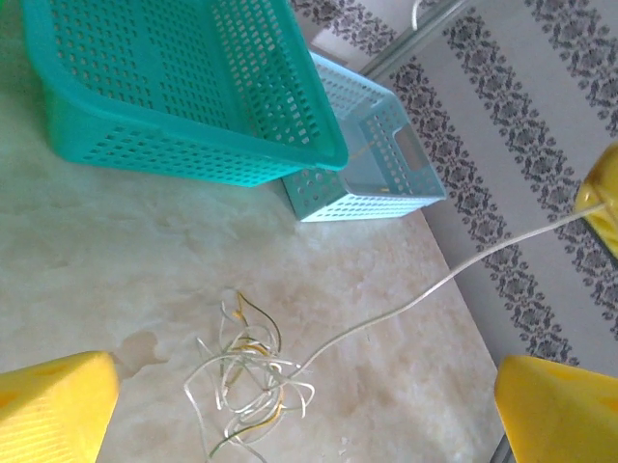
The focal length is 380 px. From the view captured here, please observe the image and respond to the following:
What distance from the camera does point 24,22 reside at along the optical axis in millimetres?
186

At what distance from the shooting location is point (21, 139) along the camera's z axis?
26.5cm

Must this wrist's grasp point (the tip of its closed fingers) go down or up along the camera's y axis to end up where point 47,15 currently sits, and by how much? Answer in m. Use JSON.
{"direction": "up", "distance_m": 0.149}

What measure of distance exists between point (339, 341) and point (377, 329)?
0.250 ft

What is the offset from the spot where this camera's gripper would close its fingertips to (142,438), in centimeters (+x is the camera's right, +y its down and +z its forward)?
(-10.2, 9.5, 14.4)

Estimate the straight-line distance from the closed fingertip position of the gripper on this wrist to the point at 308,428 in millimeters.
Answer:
271

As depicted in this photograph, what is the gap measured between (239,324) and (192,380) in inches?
2.52

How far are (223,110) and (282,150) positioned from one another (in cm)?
17.3

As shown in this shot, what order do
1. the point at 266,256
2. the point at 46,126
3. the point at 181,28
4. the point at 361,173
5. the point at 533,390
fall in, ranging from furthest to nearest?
the point at 361,173
the point at 181,28
the point at 266,256
the point at 46,126
the point at 533,390

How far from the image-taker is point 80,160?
0.28 metres

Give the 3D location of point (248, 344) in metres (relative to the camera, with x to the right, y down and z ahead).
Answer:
(-0.046, 0.094, 0.323)

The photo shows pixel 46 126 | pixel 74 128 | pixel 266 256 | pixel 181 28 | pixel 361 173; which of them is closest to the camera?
pixel 74 128

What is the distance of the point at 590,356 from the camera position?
0.63 m

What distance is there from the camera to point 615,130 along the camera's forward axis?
1.951 feet

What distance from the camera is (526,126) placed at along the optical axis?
67.5 cm

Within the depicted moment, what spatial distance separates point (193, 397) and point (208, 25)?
0.43 meters

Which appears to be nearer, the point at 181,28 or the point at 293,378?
the point at 293,378

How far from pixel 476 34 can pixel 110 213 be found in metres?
0.74

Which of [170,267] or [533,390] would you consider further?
[170,267]

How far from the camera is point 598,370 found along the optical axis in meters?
0.62

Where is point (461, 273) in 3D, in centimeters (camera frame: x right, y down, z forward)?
(31.8, 7.8, 76.1)

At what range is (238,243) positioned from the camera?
366 mm

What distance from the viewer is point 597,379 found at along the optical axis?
0.08 metres

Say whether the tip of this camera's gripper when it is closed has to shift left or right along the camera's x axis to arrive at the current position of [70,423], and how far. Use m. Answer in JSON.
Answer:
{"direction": "left", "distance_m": 0.049}

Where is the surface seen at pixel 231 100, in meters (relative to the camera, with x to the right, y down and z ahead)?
(-0.083, -0.157, 0.443)

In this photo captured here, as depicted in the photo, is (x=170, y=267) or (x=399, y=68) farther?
(x=399, y=68)

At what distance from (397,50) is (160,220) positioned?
27.07 inches
